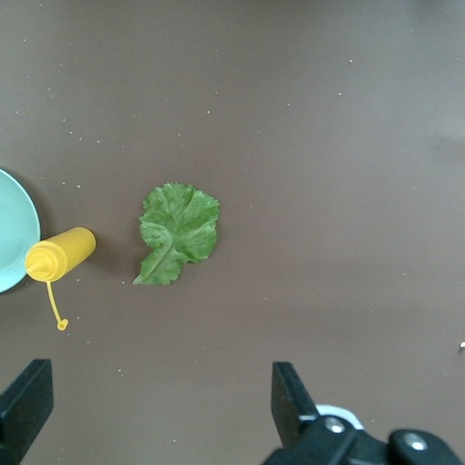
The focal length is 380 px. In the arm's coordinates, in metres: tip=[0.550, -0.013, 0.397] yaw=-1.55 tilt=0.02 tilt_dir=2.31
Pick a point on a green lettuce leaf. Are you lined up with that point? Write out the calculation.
Green lettuce leaf: at (178, 232)
Spot straight below the gripper: (185, 240)
Offset right in the image ~ -0.010 m
Offset up in the image ~ 0.011 m
Image right, in the arm's axes = (cos(yaw), sin(yaw)) = (cos(-1.55), sin(-1.55)) = (0.021, -1.000)
Image up, in the arm's axes = (-sin(yaw), cos(yaw)) = (1.000, 0.021)
Move = offset right * image right + offset up * image up = -0.010 * (0.021, -1.000) + 0.011 * (1.000, 0.021) = (0.011, 0.010) m
Goal = tip + move = (0.550, -0.013) + (0.011, 0.010) = (0.561, -0.003) m
Length of the move = sqrt(0.011**2 + 0.010**2) = 0.015 m
Lined up (within 0.02 m)? 0.015 < 0.02, so yes
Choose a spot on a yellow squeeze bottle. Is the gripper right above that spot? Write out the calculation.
Yellow squeeze bottle: at (59, 254)
Spot straight below the gripper: (185, 240)
Offset right in the image ~ -0.139 m
Offset up in the image ~ 0.005 m (measured parallel to the ground, though from here the point appears below the landing spot)
Image right, in the arm's axes = (cos(yaw), sin(yaw)) = (cos(-1.55), sin(-1.55)) = (0.021, -1.000)
Image up, in the arm's axes = (-sin(yaw), cos(yaw)) = (1.000, 0.021)
Move = offset right * image right + offset up * image up = -0.139 * (0.021, -1.000) + 0.005 * (1.000, 0.021) = (0.002, 0.139) m
Goal = tip + move = (0.550, -0.013) + (0.002, 0.139) = (0.552, 0.126) m
Length of the move = sqrt(0.002**2 + 0.139**2) = 0.139 m
Lined up (within 0.02 m)? 0.139 >= 0.02, so no
